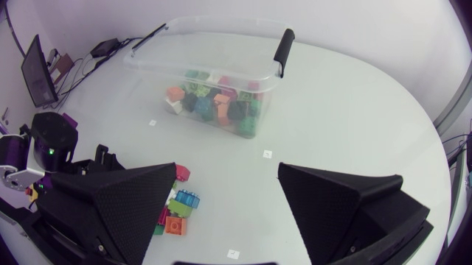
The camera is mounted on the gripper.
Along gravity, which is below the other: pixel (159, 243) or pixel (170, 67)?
pixel (159, 243)

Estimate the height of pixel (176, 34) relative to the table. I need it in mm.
143 millimetres

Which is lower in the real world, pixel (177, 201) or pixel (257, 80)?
pixel (177, 201)

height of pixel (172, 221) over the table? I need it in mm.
19 millimetres

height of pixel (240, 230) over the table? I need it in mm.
0 millimetres

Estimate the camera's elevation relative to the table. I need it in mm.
297 millimetres

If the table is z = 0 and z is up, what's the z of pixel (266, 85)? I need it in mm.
169 millimetres

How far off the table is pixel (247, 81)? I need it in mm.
174 millimetres

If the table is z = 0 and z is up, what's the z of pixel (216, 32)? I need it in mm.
142 millimetres

